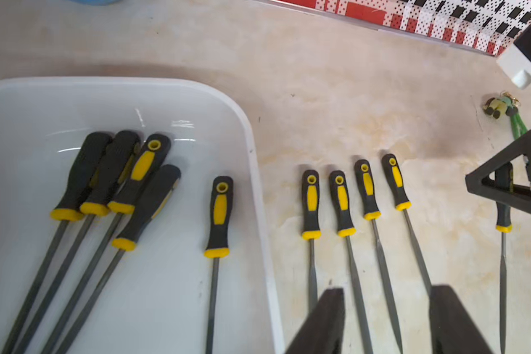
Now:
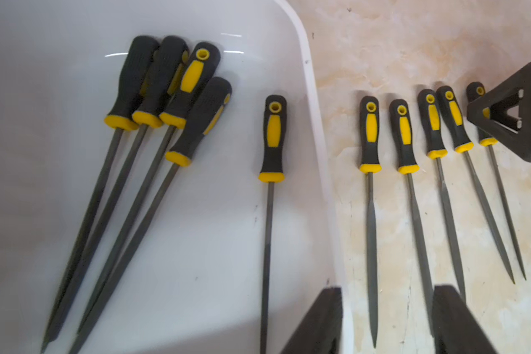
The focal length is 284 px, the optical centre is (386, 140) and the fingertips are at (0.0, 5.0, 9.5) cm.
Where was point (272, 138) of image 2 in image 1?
[219, 216]
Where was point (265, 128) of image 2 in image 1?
[212, 207]
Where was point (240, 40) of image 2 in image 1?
[191, 130]
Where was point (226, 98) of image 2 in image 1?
[175, 182]
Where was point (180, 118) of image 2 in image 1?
[129, 205]
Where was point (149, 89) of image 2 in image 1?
[99, 181]
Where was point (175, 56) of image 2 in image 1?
[127, 149]
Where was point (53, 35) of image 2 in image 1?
[4, 138]
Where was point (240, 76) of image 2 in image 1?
[189, 160]
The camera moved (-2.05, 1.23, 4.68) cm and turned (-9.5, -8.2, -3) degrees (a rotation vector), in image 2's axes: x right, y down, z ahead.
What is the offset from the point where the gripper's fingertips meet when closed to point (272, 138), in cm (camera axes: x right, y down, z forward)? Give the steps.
In image 1: (219, 216)
Lens distortion: small, but non-square pixels can throw off triangulation
Depth ≈ 20.1 cm
Right of the camera = (x - centre x) · depth / focal length = (272 - 386) · 20.1 / 284 = -8.1 cm
Down from the camera = (y - centre y) · depth / focal length = (138 - 140) · 20.1 / 284 = -0.1 cm
From the fingertips = (right, down, depth) - fingertips = (-8.1, -0.1, 20.1) - (0.0, 5.0, 9.5) = (-8.1, -5.1, 10.6) cm
Would closing now pinch that exact spot? no
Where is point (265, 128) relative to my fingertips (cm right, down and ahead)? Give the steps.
In image 1: (212, 207)
Lens distortion: small, but non-square pixels can throw off triangulation
Depth ≈ 20.4 cm
Right of the camera = (x - centre x) · depth / focal length = (265 - 386) · 20.4 / 284 = -8.7 cm
Down from the camera = (y - centre y) · depth / focal length = (128 - 140) · 20.4 / 284 = -0.9 cm
From the fingertips = (right, down, depth) - fingertips = (-8.7, -0.9, 20.4) - (0.0, 5.0, 9.5) = (-8.7, -5.9, 10.9) cm
Would closing now pinch that exact spot? no
